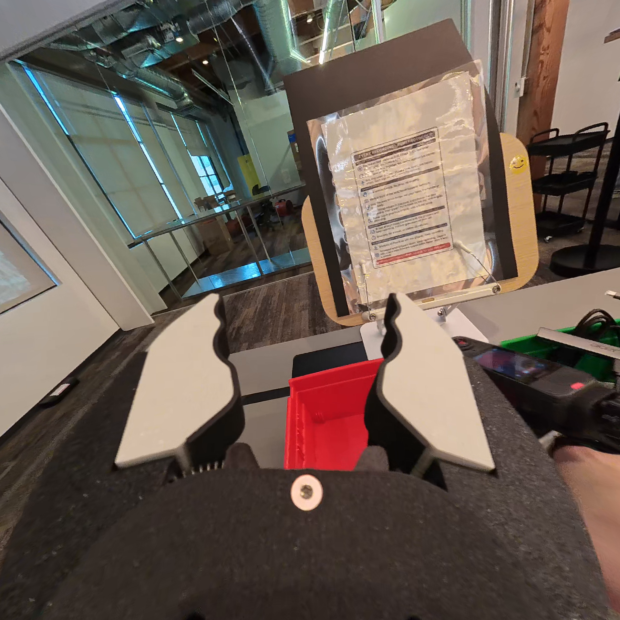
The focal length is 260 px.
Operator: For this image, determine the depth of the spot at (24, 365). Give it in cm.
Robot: 212.9 cm
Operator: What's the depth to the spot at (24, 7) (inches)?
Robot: 73.4 in
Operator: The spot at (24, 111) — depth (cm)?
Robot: 230.3 cm
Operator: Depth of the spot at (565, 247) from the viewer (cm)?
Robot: 194.1 cm
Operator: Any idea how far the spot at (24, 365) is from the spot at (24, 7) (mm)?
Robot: 2649 mm
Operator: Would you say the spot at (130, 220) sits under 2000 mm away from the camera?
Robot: no
